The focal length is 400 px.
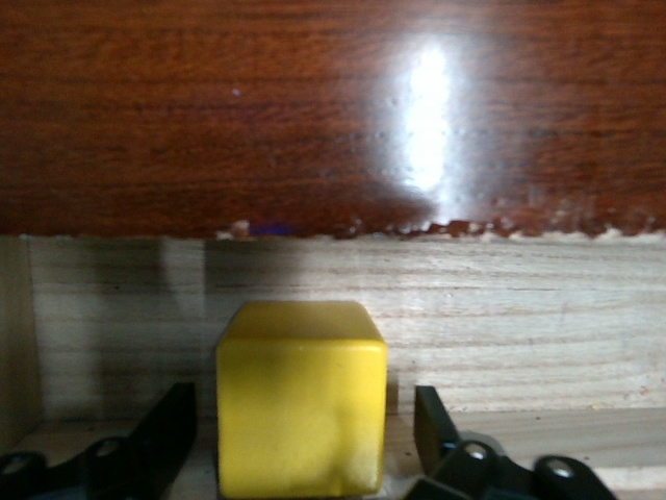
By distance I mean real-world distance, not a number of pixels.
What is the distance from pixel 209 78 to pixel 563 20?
0.065m

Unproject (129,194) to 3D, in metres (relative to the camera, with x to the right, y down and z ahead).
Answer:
(-0.037, -0.010, 0.072)

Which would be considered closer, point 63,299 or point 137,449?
point 137,449

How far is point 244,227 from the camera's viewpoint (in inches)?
2.90

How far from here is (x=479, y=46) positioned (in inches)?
2.87

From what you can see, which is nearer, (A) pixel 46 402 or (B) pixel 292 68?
(B) pixel 292 68

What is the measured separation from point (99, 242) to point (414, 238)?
0.132m

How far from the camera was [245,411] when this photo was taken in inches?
4.57

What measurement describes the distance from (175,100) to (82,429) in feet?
0.489

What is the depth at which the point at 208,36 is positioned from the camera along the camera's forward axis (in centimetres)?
7.0

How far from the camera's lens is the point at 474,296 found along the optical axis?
0.170m

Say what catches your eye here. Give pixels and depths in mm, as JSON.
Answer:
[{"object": "yellow block", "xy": [301, 401], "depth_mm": 117}]

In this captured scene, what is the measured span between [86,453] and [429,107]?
11.9cm

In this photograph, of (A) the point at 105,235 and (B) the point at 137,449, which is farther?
(B) the point at 137,449

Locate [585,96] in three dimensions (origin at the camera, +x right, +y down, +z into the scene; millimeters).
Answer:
(47, -29, 75)

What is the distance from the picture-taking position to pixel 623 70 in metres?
0.075

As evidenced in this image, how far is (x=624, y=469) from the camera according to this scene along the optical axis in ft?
0.472

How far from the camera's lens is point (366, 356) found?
0.118m
